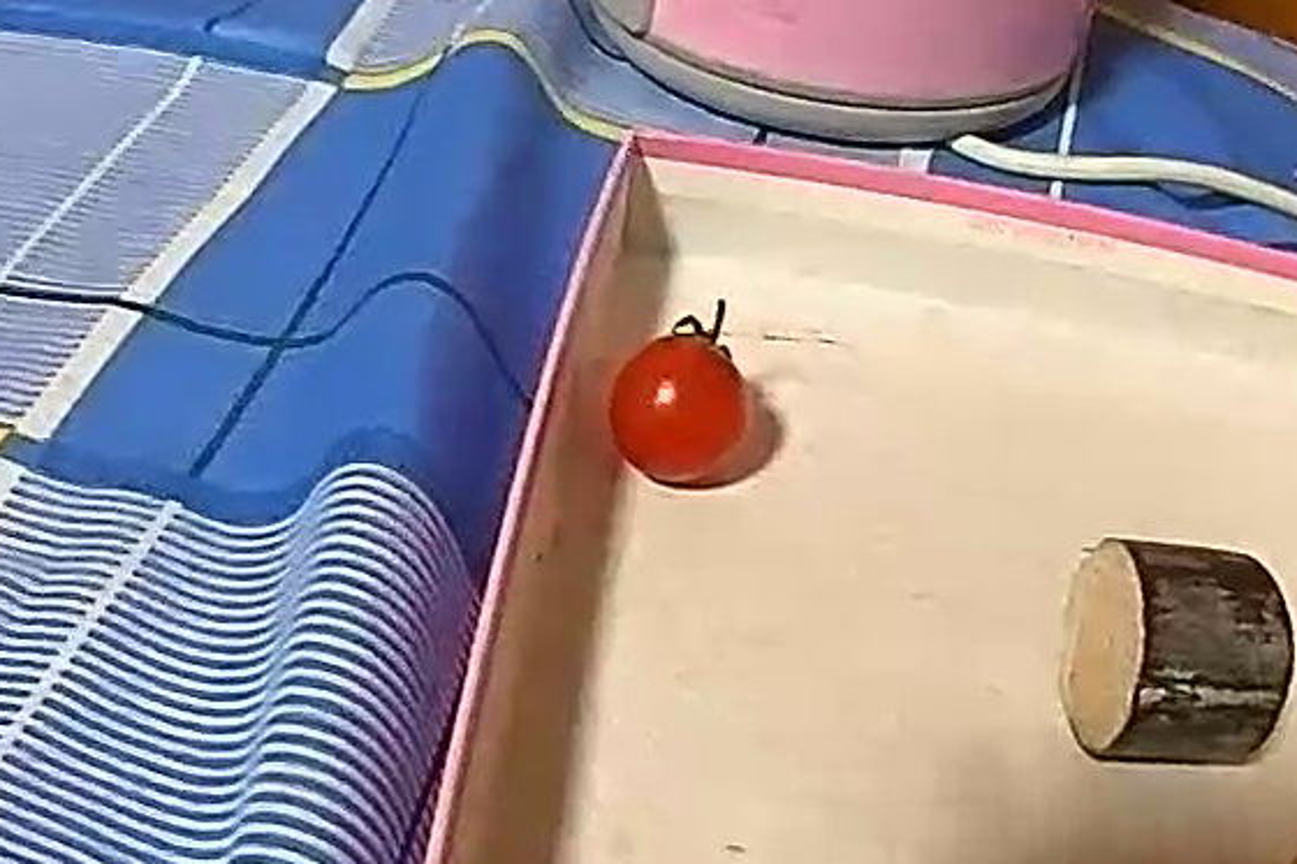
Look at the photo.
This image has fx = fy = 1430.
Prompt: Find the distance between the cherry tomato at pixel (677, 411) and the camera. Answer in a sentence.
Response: It's about 9.9 inches away.

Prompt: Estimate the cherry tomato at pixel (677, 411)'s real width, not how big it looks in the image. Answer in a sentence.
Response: It's about 1.0 inches across.

